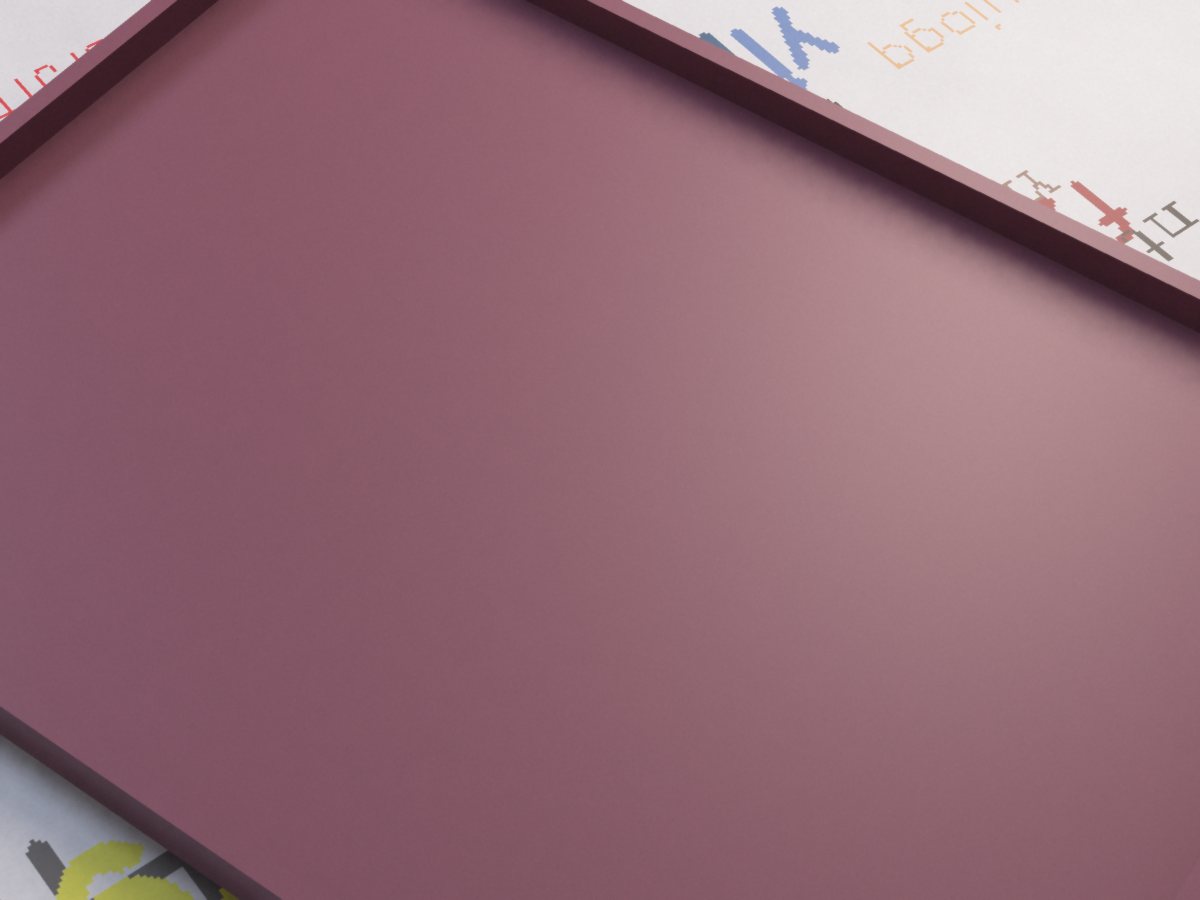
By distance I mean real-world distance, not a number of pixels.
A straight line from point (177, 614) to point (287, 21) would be 13.2 cm long.
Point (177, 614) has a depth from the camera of 34.3 cm.
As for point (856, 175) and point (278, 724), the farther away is point (856, 175).
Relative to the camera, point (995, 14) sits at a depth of 43.4 cm.
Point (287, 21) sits 42.4 cm from the camera.
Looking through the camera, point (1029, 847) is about 32.3 cm away.
